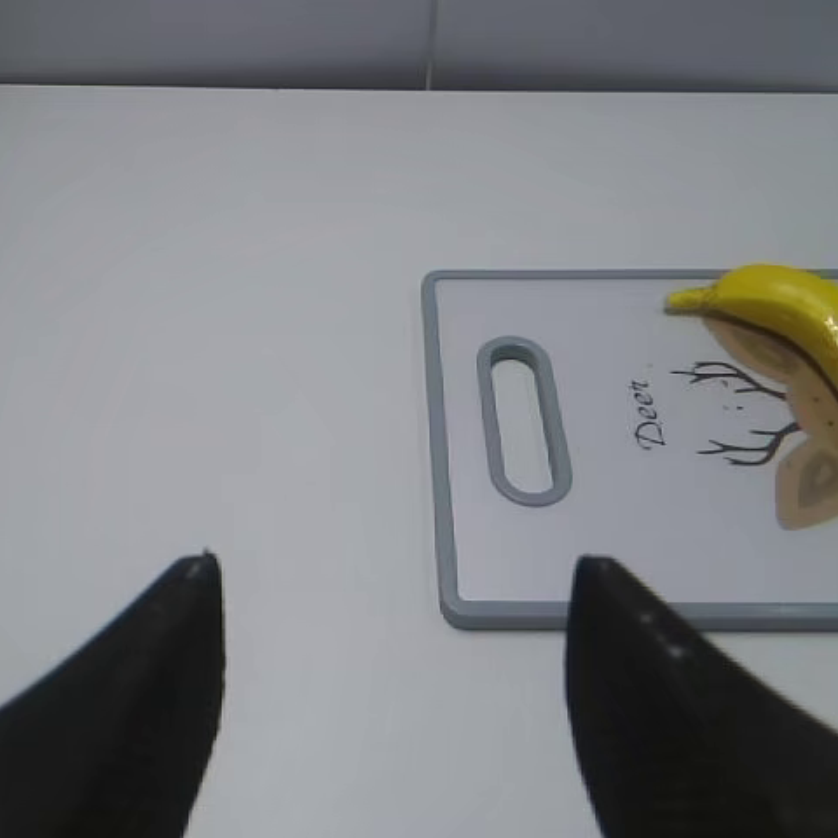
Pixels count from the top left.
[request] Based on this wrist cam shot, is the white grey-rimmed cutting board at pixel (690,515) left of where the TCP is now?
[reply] No.
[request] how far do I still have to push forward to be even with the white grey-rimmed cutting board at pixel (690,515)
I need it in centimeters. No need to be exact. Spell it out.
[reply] Twenty-six centimetres.
